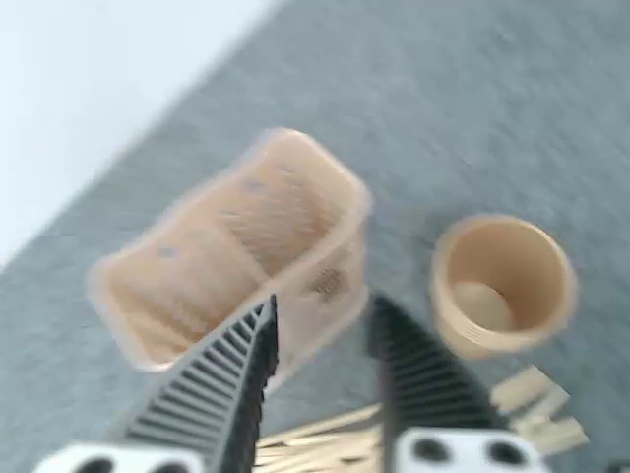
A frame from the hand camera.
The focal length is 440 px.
<question>Depth reading at the basket at (x=236, y=252), in inches?</question>
<answer>12.4</answer>
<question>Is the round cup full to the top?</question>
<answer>No</answer>
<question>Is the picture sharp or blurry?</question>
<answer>Blurry</answer>
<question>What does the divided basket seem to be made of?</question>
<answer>It seems to be made of plastic.</answer>
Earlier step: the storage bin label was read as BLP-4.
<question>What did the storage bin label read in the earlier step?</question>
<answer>The storage bin label read BLP-4.</answer>
